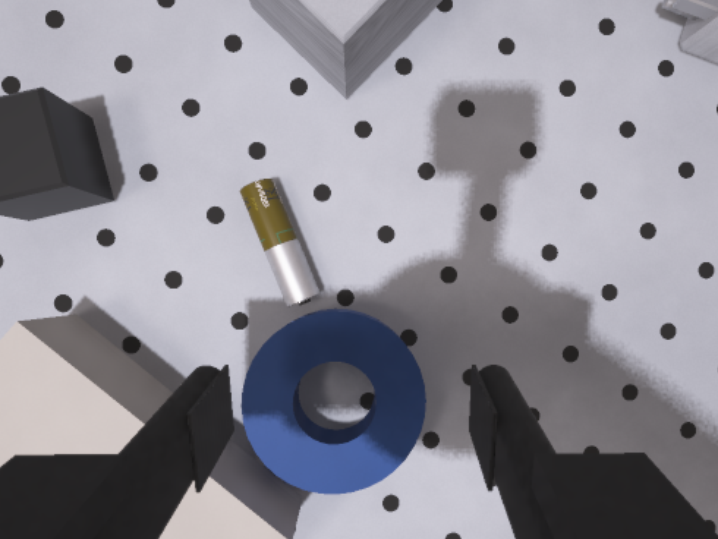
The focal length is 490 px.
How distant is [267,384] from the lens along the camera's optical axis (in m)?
0.187

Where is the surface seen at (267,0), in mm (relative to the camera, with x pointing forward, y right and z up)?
(185, -33, 98)

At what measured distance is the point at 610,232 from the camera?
0.208 meters

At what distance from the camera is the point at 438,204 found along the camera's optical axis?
0.208m

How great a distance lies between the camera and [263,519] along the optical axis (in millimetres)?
170

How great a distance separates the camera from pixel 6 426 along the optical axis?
0.170 meters

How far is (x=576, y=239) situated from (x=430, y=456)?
11.3 centimetres

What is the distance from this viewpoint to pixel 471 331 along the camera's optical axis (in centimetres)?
20.7

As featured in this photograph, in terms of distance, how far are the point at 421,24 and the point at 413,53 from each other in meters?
0.013

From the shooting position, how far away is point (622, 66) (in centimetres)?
21.0

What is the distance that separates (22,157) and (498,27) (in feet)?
0.618

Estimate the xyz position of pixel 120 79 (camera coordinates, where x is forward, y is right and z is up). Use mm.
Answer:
(209, -96, 77)

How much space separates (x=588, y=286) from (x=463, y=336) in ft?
0.192

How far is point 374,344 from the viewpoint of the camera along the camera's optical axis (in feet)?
0.615
